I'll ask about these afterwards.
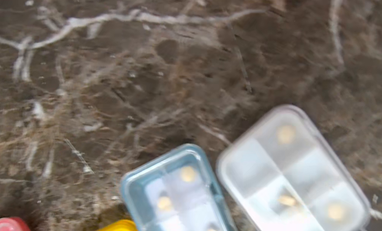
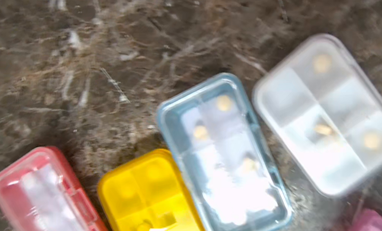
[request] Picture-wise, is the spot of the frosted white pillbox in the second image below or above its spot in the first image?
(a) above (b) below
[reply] a
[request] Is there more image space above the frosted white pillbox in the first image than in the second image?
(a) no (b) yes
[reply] b
